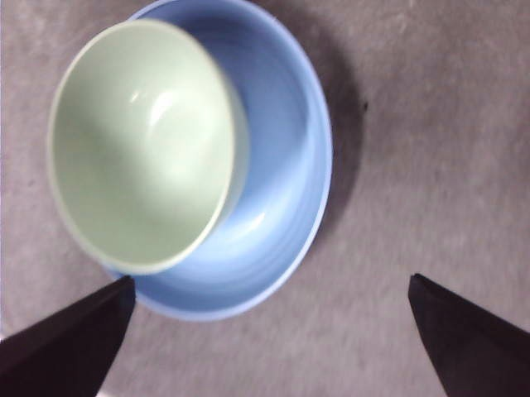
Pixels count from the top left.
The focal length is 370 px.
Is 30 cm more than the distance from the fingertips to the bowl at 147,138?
Yep

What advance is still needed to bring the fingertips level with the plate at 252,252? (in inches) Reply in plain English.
The fingertips would draw even with the plate at 252,252 after a forward move of 4.4 in.

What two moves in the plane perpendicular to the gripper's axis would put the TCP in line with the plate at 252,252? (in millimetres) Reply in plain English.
The sideways and vertical offset from the gripper's axis to the plate at 252,252 is 13 mm to the left and 50 mm down.

